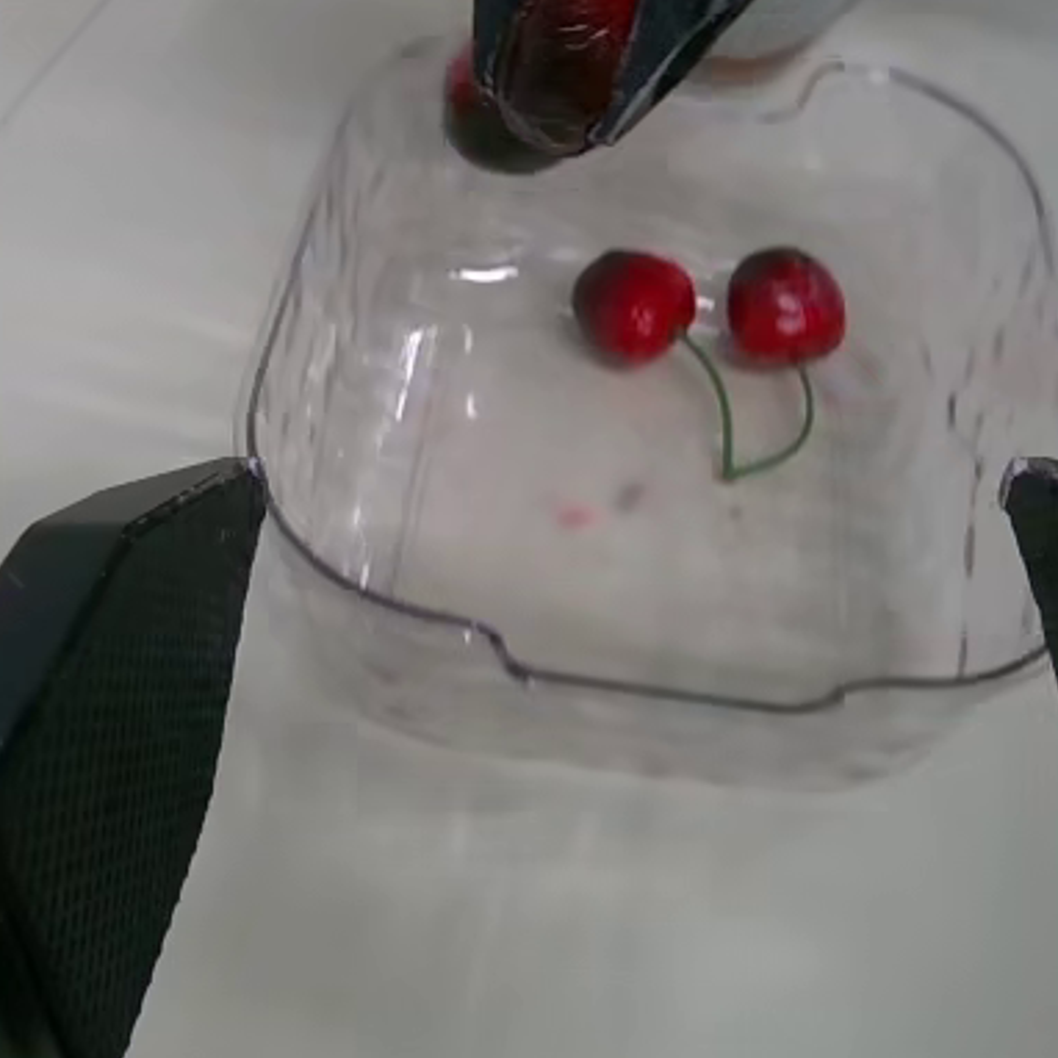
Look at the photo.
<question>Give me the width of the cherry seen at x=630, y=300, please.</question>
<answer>Just about 1.1 in.</answer>
